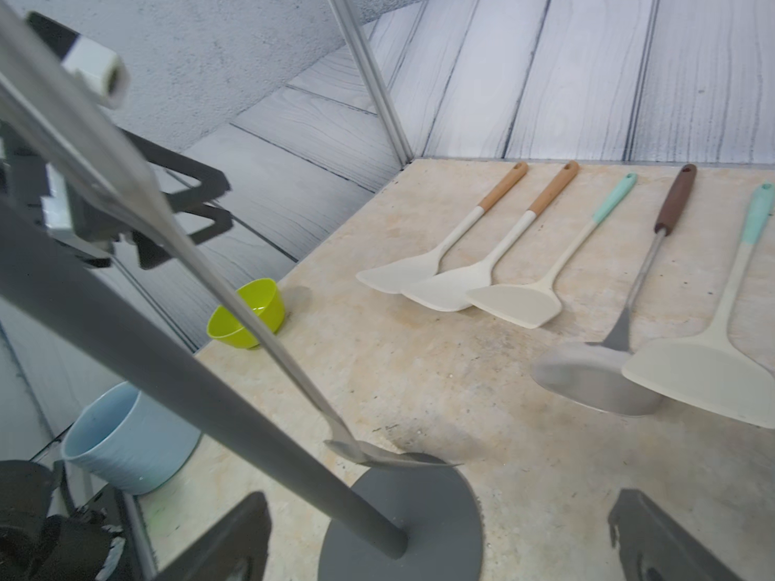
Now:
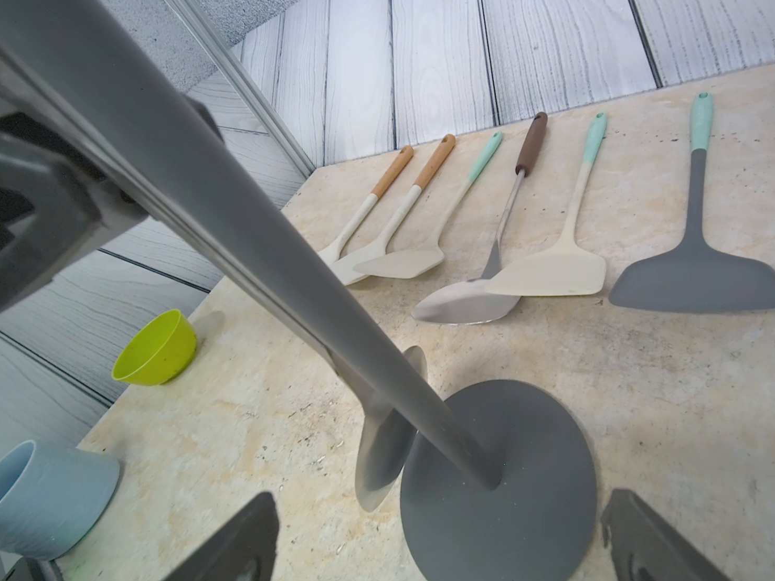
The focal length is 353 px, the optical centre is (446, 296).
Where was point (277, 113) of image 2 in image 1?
[391, 97]
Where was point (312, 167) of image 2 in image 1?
[411, 156]
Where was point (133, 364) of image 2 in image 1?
[228, 327]
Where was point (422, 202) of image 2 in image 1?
[534, 230]
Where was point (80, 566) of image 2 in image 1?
[159, 511]
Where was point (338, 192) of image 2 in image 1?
[438, 192]
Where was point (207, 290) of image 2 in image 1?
[296, 259]
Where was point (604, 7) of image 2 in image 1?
out of view
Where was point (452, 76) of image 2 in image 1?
[589, 100]
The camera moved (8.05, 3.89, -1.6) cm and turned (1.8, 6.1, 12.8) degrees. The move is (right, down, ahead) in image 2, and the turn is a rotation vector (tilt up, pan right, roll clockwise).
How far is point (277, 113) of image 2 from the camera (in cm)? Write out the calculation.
In image 1: (391, 97)
Lens distortion: small, but non-square pixels can throw off triangulation
Estimated depth ≈ 75.9 cm
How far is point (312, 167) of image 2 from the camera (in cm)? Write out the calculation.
In image 1: (411, 156)
Lens distortion: small, but non-square pixels can throw off triangulation
Estimated depth ≈ 81.5 cm
